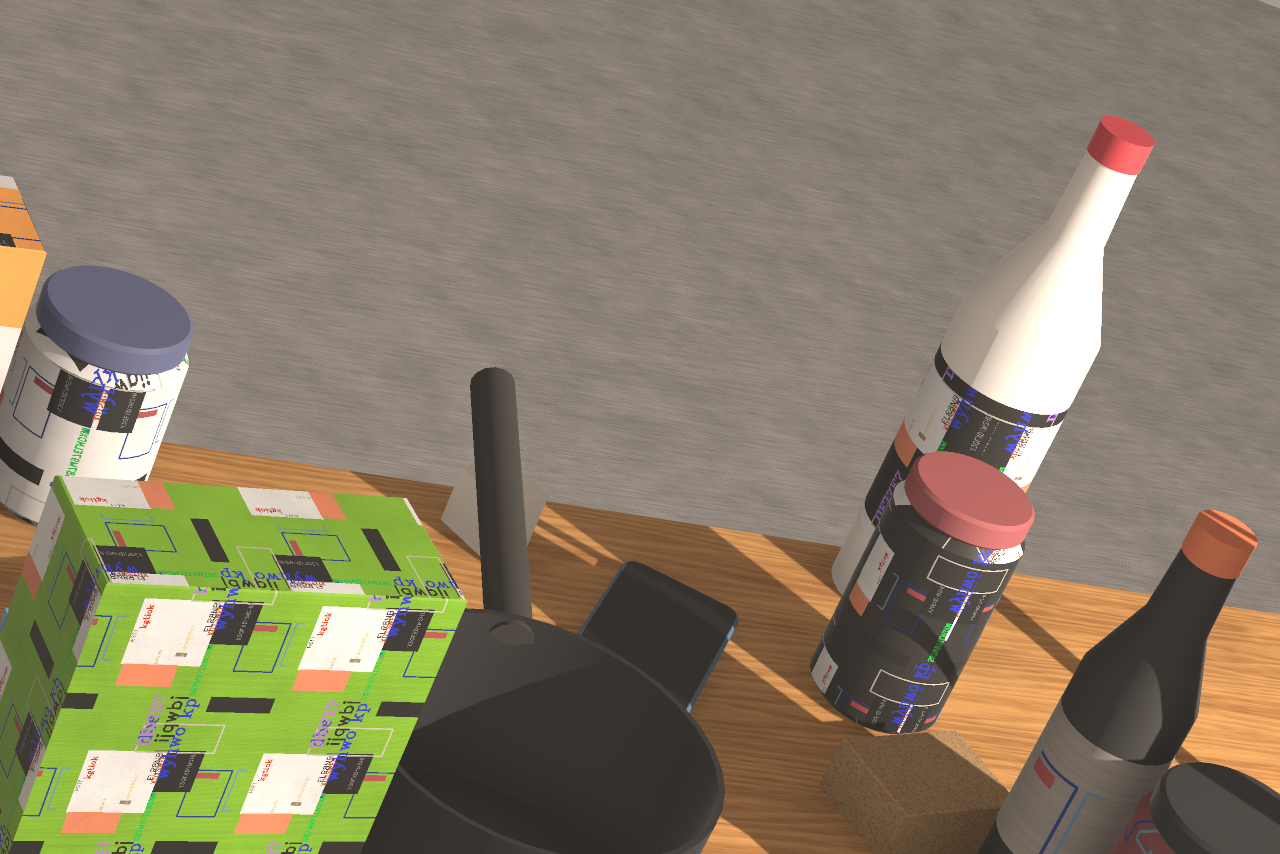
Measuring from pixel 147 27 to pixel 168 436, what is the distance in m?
0.797

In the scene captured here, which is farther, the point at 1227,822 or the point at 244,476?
the point at 244,476

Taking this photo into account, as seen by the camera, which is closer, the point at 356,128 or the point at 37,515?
the point at 37,515

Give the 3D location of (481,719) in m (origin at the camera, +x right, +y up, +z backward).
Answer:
(-0.072, -0.134, -1.529)

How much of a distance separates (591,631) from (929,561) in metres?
0.173

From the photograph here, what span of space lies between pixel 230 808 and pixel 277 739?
0.117 feet

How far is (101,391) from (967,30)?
3042mm

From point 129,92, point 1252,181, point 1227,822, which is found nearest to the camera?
point 1227,822

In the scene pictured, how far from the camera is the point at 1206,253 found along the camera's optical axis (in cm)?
412.2

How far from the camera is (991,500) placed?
167.9 centimetres

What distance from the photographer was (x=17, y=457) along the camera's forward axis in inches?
62.10

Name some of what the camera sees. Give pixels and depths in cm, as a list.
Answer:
- box (914, 792): 162.5 cm

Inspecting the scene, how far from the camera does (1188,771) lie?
1541 millimetres

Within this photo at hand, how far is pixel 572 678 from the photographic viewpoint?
1.517 m

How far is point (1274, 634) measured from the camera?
197.5cm

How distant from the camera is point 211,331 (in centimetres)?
306.2

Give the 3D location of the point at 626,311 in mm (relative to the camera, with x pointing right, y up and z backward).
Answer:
(-14, 118, -3407)

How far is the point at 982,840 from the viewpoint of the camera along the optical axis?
5.427ft
